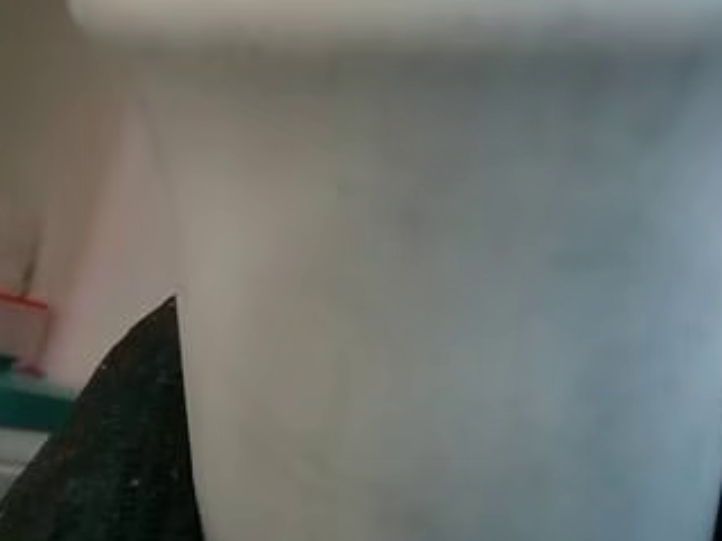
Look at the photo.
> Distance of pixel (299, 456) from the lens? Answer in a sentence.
The camera is 5.8 cm from pixel (299, 456).
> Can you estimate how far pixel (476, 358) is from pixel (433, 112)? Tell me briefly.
roughly 1.6 cm
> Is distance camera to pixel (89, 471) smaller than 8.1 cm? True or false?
True
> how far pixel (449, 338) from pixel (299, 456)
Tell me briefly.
1.2 cm
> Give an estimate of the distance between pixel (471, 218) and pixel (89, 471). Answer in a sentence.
That's roughly 3.1 cm.
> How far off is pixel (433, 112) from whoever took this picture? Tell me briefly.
6.0 cm from the camera.
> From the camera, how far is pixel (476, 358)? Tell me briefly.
About 5.6 cm.
